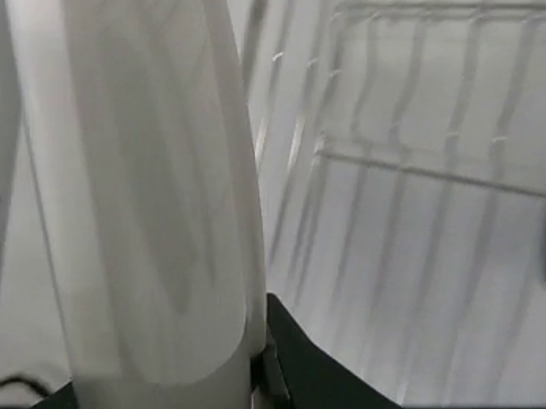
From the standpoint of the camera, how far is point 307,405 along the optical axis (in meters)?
0.079

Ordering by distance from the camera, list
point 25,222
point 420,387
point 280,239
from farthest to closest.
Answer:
point 25,222, point 280,239, point 420,387

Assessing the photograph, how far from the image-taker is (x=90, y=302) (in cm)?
6.9

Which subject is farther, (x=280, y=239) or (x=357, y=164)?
(x=280, y=239)

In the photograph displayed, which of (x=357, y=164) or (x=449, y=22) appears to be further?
(x=357, y=164)

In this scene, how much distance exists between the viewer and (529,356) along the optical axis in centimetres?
38.8

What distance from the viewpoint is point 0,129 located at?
2.738 feet

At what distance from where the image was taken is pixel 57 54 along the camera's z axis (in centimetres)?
6.6

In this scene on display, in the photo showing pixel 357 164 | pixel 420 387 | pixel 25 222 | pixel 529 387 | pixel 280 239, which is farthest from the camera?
pixel 25 222

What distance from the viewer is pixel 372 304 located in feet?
1.479

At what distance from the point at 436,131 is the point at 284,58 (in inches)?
5.73

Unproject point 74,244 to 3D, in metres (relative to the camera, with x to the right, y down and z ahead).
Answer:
(-0.022, 0.005, 0.069)

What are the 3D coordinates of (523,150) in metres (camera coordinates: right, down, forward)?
(0.156, -0.034, 0.398)

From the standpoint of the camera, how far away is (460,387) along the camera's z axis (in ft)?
1.348

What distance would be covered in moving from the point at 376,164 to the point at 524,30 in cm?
12.8

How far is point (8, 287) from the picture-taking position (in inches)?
28.51

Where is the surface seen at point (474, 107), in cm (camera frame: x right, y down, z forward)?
(13.2, -6.4, 41.8)

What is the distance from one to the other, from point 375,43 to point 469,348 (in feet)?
0.739

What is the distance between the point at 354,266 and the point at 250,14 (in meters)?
0.230

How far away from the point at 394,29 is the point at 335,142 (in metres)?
0.092

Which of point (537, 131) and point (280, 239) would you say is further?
point (280, 239)

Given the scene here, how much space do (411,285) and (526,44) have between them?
0.173 metres

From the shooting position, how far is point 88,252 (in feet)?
0.226
